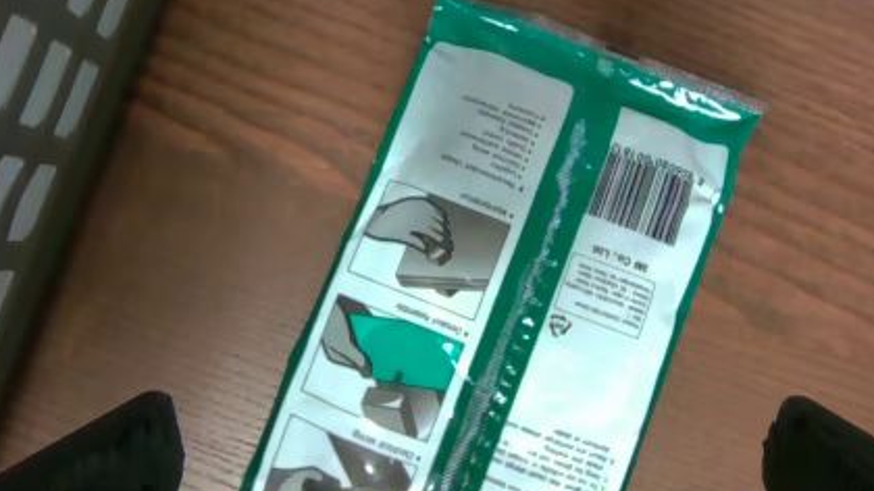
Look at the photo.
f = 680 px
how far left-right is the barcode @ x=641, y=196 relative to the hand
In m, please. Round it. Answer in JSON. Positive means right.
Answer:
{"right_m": 0.06}
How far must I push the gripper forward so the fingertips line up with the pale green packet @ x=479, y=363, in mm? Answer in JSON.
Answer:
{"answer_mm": 127}
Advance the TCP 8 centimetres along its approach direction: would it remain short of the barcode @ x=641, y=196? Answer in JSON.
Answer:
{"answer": true}
